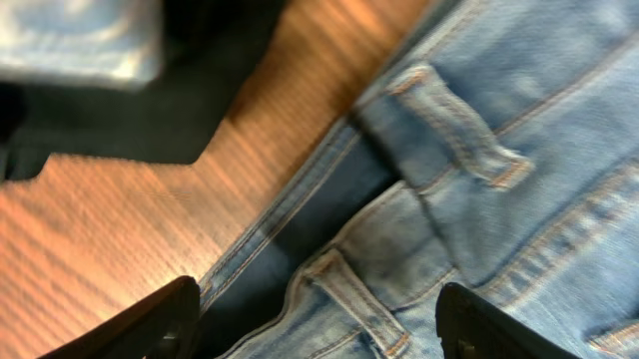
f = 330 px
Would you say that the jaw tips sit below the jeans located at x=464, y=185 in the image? yes
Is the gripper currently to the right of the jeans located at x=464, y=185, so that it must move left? no
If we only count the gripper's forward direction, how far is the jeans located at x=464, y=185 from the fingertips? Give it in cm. around 4 centimeters
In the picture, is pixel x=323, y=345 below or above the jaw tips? below
